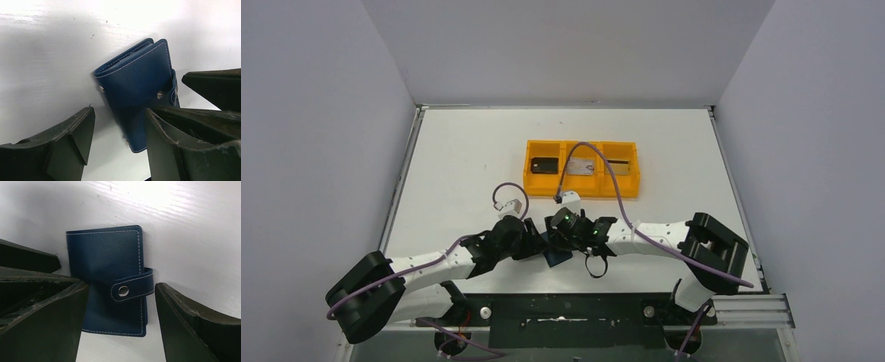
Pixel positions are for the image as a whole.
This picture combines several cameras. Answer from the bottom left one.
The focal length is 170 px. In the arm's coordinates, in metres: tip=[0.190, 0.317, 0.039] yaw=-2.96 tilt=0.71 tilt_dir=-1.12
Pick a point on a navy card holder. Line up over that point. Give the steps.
Navy card holder: pixel (111, 265)
Spot straight below the gripper: (121, 285)
Gap right in the picture ≈ -0.013 m
Gap up in the picture ≈ 0.015 m
Picture right, in the arm's axes = (cos(yaw), sin(yaw)) = (cos(-2.96), sin(-2.96)) = (-0.984, -0.181)
Picture up, in the arm's axes = (-sin(yaw), cos(yaw)) = (0.181, -0.984)
Move = gap right × picture right + gap up × picture up = -0.013 × (-0.984, -0.181) + 0.015 × (0.181, -0.984) = (0.016, -0.012) m
Goal = tip + move = (0.190, 0.317) + (0.016, -0.012) = (0.206, 0.305) m
Length of the move = √(0.016² + (-0.012)²) = 0.02000 m
Lined up before the move (within 0.02 m)? 0.02000 ≥ 0.02, so no
